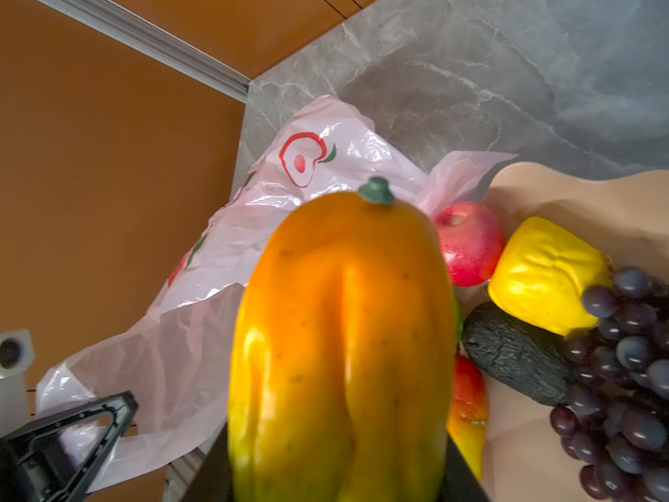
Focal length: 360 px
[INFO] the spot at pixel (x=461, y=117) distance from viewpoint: 0.383 m
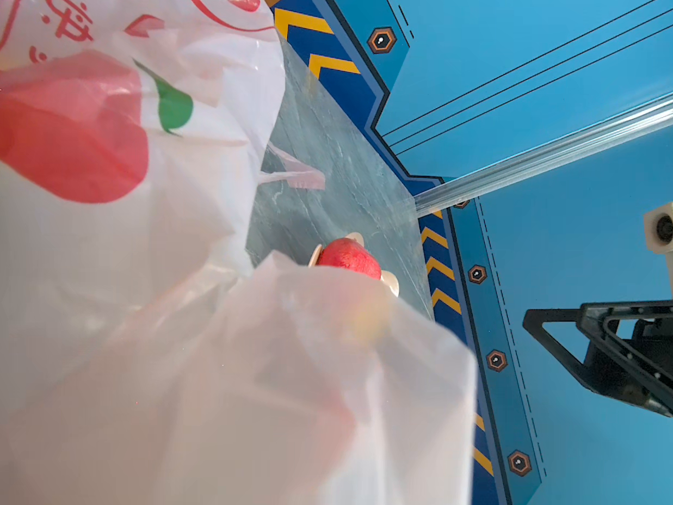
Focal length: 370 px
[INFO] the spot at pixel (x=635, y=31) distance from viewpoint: 0.606 m
